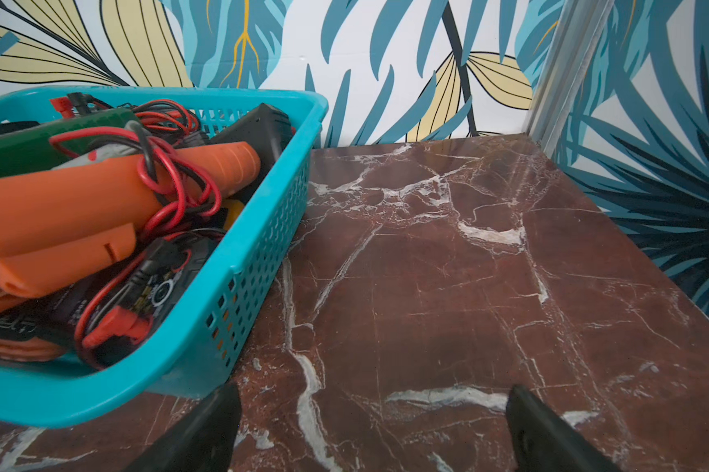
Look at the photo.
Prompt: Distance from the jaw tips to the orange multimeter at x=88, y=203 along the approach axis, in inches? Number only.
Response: 2.0

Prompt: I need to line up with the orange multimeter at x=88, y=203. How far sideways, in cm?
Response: 12.2 left

